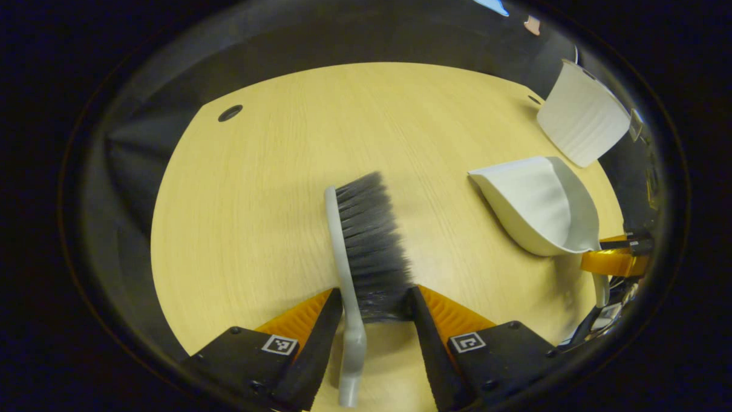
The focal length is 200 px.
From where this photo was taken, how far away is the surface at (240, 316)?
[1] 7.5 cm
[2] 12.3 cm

2

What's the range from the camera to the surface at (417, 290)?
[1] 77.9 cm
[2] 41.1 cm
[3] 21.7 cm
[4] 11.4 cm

4

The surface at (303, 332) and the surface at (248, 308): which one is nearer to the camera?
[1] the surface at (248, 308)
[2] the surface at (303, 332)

2

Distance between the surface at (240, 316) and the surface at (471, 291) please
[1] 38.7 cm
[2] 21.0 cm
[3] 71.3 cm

2

